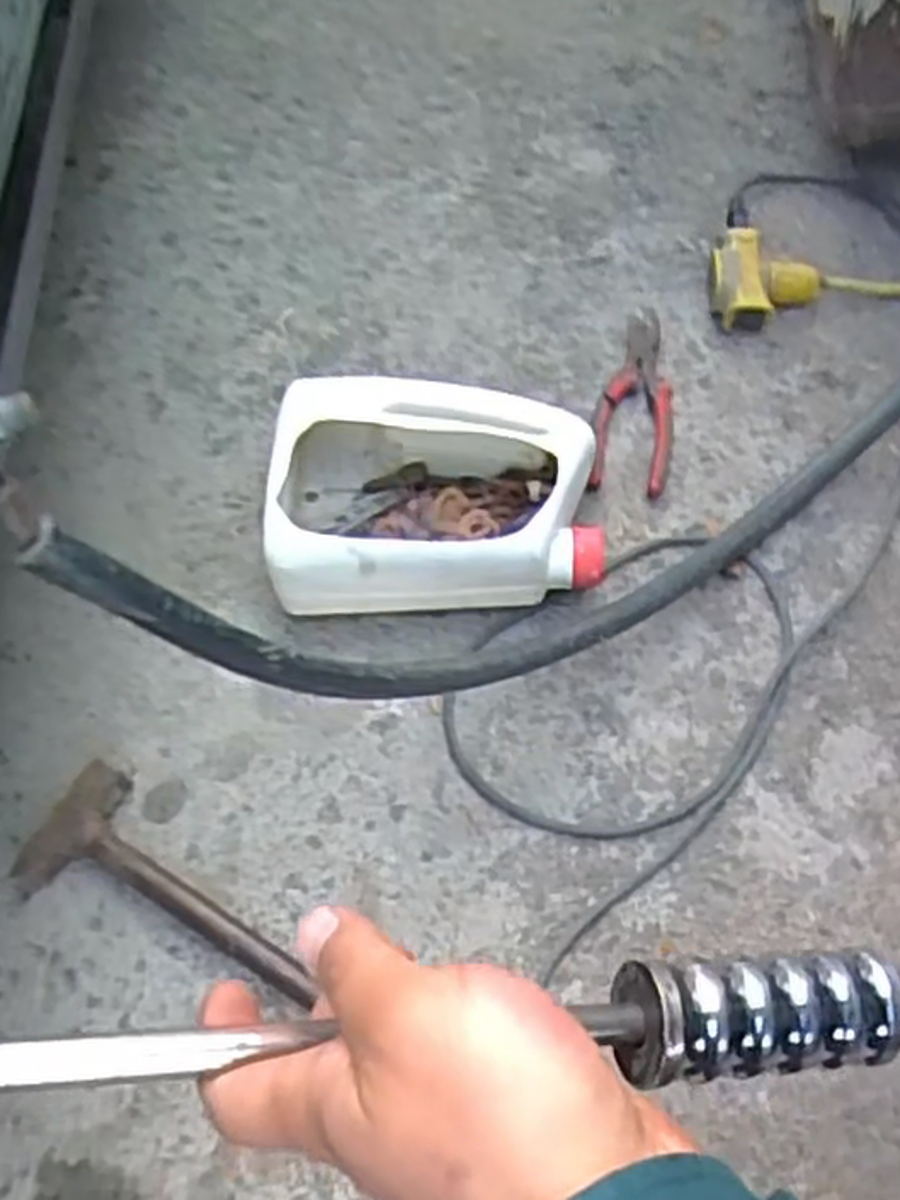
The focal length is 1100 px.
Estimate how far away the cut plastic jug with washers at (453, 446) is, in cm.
79.9
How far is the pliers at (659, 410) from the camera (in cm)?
87.5
